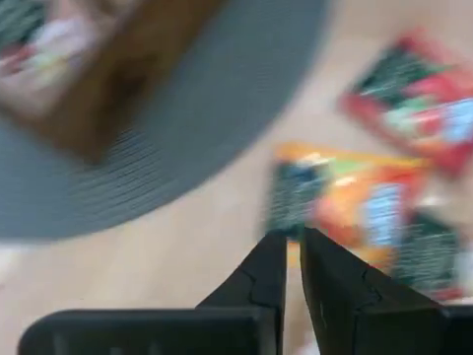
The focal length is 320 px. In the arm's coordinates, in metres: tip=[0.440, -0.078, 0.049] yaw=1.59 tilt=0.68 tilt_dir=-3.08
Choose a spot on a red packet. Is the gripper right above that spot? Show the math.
Red packet: at (429, 100)
Where the gripper would land: (284, 253)
Error right in the image ≈ 0.082 m
Error up in the image ≈ 0.080 m
Image right, in the arm's axes = (cos(yaw), sin(yaw)) = (cos(1.59), sin(1.59)) = (-0.019, 1.000)
Image up, in the arm's axes = (-sin(yaw), cos(yaw)) = (-1.000, -0.019)
Move = error right × image right + error up × image up = 0.082 × (-0.019, 1.000) + 0.080 × (-1.000, -0.019) = (-0.082, 0.080) m
Target = tip + move = (0.440, -0.078) + (-0.082, 0.080) = (0.358, 0.002) m
Distance to move = √((-0.082)² + 0.080²) = 0.115 m
Lined up (within 0.02 m)? 0.115 ≥ 0.02, so no
